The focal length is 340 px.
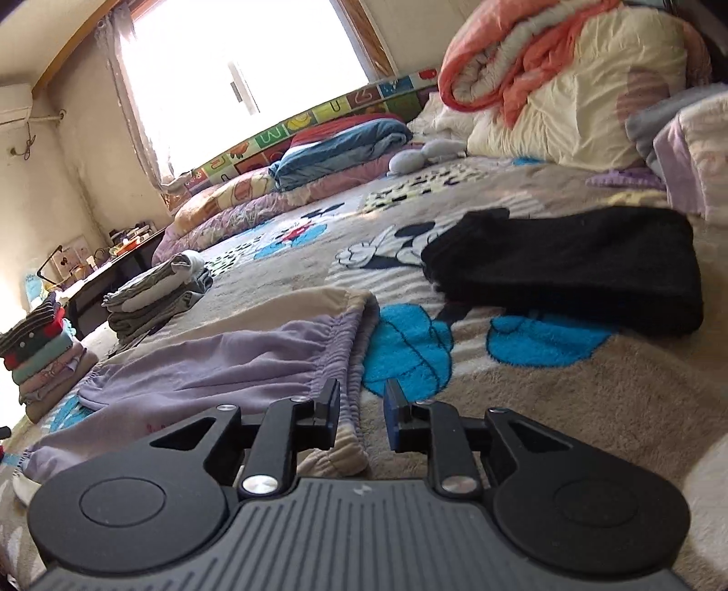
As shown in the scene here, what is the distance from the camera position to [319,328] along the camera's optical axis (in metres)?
0.273

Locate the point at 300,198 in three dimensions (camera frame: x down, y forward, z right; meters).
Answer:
(-0.407, 1.226, -0.222)

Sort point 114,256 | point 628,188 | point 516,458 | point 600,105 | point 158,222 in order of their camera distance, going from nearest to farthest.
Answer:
point 516,458 → point 628,188 → point 600,105 → point 114,256 → point 158,222

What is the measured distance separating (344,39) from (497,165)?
1430 millimetres

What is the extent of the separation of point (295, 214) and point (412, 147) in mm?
487

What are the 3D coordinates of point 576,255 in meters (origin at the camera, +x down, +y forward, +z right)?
(-0.036, 0.205, 0.155)

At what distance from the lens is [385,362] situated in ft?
0.771

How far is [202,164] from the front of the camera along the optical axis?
1618 millimetres

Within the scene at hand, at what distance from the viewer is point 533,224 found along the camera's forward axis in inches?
10.58

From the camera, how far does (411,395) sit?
0.195 m

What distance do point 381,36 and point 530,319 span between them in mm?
1751

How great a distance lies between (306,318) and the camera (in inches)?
11.82

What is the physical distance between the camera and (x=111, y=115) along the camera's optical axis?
1.522m

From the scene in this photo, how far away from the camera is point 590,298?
0.562 ft

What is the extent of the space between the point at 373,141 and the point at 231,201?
0.674 meters

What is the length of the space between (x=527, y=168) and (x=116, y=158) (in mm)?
2371

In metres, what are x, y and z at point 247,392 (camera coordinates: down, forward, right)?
(0.059, 0.218, -0.077)

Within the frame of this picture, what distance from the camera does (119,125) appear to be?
61.53 inches

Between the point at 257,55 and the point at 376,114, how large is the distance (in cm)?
81.6

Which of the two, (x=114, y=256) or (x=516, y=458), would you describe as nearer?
(x=516, y=458)

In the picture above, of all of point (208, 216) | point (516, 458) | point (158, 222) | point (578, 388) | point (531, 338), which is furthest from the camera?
point (158, 222)

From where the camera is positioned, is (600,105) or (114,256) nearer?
(600,105)

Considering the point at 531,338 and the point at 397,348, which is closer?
the point at 531,338
